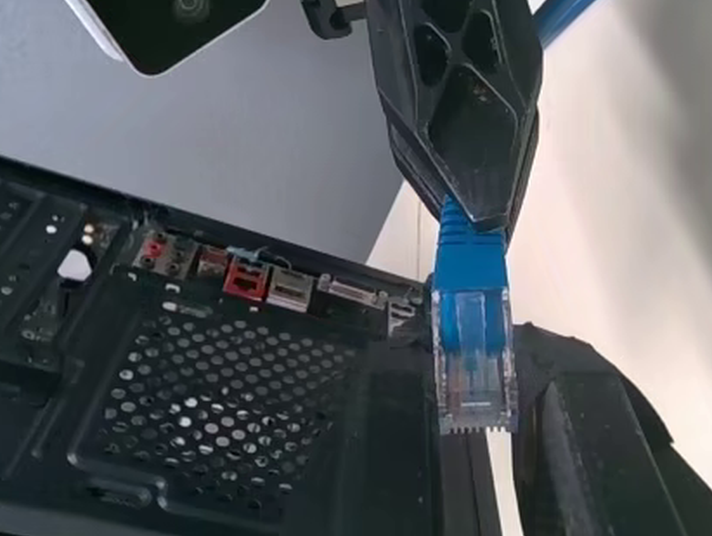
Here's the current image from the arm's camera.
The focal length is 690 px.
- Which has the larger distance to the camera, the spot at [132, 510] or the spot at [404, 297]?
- the spot at [404, 297]
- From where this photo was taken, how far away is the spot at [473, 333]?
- 8.9 centimetres
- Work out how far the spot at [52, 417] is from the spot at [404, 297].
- 18.4 centimetres
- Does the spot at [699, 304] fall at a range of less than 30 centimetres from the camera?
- yes
